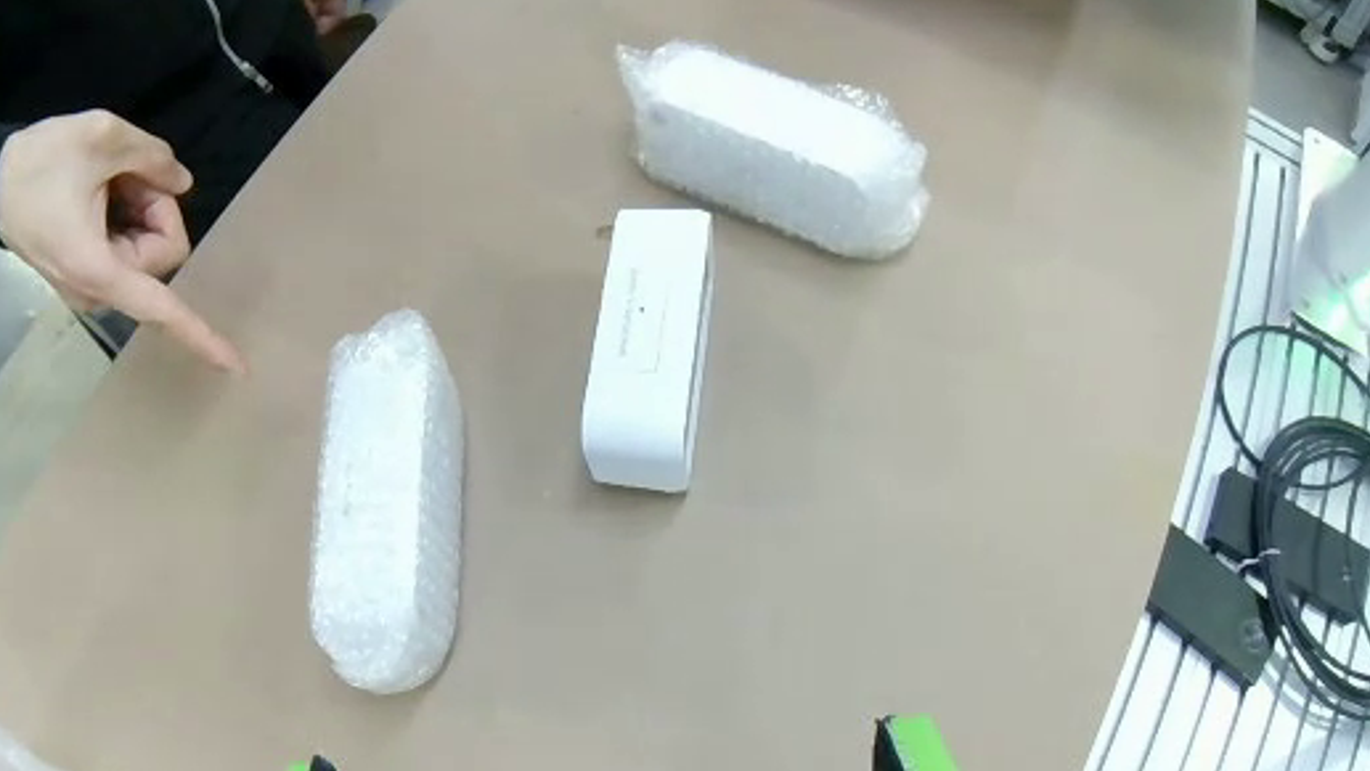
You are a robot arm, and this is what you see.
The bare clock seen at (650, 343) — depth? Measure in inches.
About 17.2 in.
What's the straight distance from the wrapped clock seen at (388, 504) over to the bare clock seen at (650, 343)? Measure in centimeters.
About 14.0 cm.
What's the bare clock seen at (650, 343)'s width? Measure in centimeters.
About 5.2 cm.
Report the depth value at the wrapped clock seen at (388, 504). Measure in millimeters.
About 417 mm.
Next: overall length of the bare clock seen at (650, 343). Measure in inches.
About 5.5 in.
